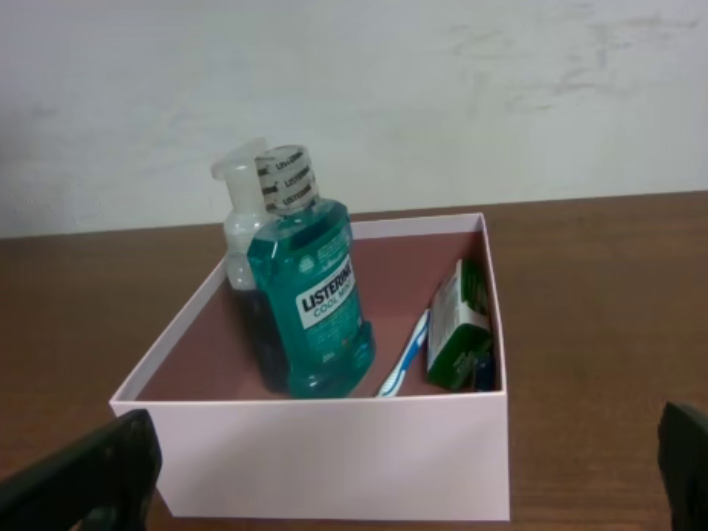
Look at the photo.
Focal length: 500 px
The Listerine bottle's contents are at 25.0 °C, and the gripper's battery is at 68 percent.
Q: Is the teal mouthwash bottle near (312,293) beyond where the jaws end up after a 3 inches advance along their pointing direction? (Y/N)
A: Y
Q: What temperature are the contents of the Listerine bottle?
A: 25.0 °C
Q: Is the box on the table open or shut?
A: The box is open at the top.
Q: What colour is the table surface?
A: The table surface is brown.
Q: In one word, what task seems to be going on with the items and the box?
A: Packing
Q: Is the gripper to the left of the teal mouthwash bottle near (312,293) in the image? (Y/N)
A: N
